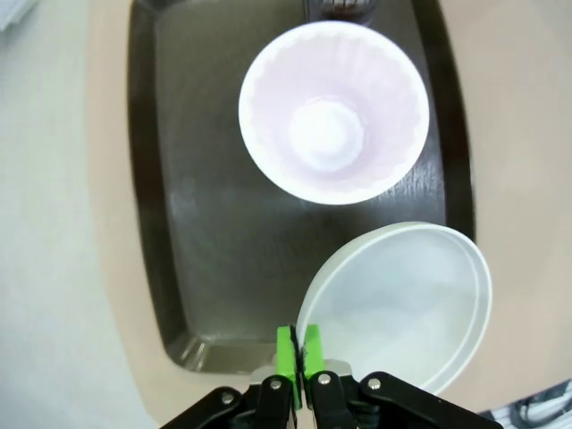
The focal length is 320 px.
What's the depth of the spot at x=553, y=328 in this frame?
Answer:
264 mm
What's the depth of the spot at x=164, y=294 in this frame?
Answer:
283 mm
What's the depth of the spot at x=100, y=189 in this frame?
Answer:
293 mm
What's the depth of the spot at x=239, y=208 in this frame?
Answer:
279 mm
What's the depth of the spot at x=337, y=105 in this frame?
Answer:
254 mm
